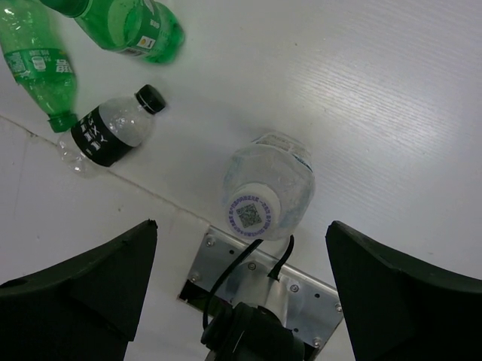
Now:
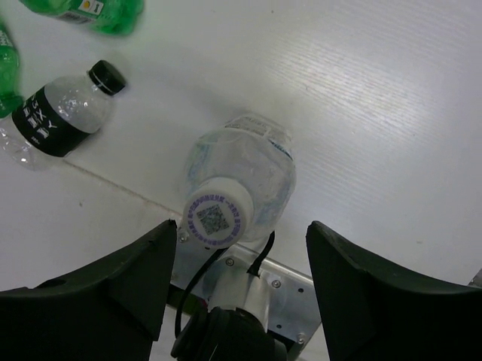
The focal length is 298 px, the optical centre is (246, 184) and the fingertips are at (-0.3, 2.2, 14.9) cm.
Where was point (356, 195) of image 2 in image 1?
[370, 207]
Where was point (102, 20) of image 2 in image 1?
[152, 52]
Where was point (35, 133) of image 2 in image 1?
[89, 146]
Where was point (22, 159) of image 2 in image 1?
[76, 168]
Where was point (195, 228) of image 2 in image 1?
[234, 222]
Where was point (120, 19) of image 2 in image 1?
[164, 51]
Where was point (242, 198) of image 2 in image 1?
[272, 199]
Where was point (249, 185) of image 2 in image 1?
[277, 190]
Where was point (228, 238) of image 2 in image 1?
[260, 231]
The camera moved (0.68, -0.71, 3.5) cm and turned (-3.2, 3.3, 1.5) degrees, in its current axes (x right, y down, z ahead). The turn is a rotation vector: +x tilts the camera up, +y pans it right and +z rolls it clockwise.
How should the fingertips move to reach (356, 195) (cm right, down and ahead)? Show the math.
Match in image 1: (370, 207)
Lens distortion: small
Without the rotation = (370, 207) rotated by (3.2, -3.3, -1.5) degrees = (350, 187)
Disparity in y = 187 - 195 = -8 px, too small to triangulate
Estimated depth ≈ 31.1 cm
Right of the camera = (x - centre x) * depth / focal length = (356 - 246) * 31.1 / 298 = 11.5 cm
Down from the camera = (y - centre y) * depth / focal length = (195 - 184) * 31.1 / 298 = 1.1 cm
Offset = (right, down, depth) - fingertips = (11.5, 1.1, 31.1) - (-0.3, 2.2, 14.9) = (11.8, -1.1, 16.2) cm
Between the fingers? no
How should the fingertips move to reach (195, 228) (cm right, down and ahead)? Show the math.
Match in image 1: (234, 222)
Lens distortion: small
Without the rotation = (234, 222) rotated by (3.2, -3.3, -1.5) degrees = (218, 206)
Disparity in x = 218 - 195 = 23 px
Pixels from centre = 218 - 246 = -28 px
Depth = (focal length * move right - pixels from centre * move ahead) / disparity = (298 * 0.68 - (-28) * 3.5) / 23 = (202.64 - (-98)) / 23 = 300.64 / 23 = 13.1 cm
Right of the camera = (x - centre x) * depth / focal length = (195 - 246) * 13.1 / 298 = -2.2 cm
Down from the camera = (y - centre y) * depth / focal length = (228 - 184) * 13.1 / 298 = 1.9 cm
Offset = (right, down, depth) - fingertips = (-2.2, 1.9, 13.1) - (-0.3, 2.2, 14.9) = (-1.9, -0.3, -1.8) cm
Between the fingers? maybe
